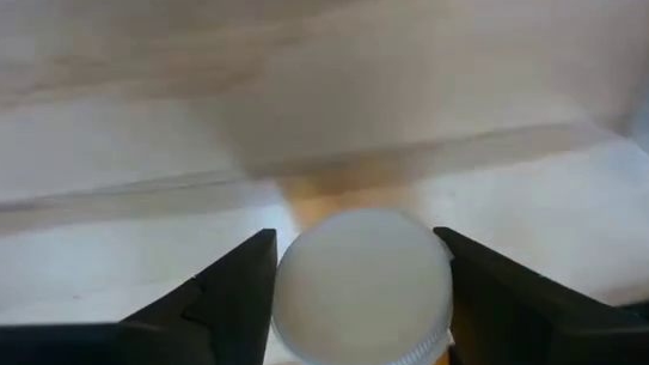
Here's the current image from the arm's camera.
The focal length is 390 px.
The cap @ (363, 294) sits 0.09 metres from the camera.
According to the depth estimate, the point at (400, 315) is 0.09 metres from the camera.
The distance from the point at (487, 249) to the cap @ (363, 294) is 0.03 metres.
